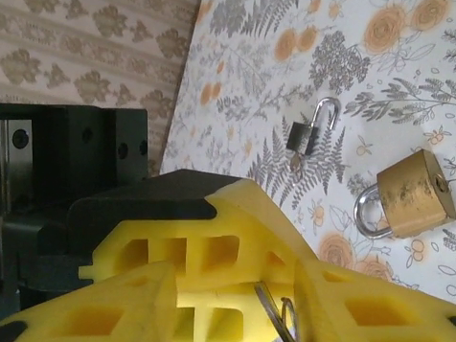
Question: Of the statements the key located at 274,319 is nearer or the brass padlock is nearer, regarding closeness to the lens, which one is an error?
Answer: The brass padlock is nearer.

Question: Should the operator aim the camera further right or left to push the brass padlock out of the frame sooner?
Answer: Left.

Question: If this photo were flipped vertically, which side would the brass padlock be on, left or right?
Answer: Right.

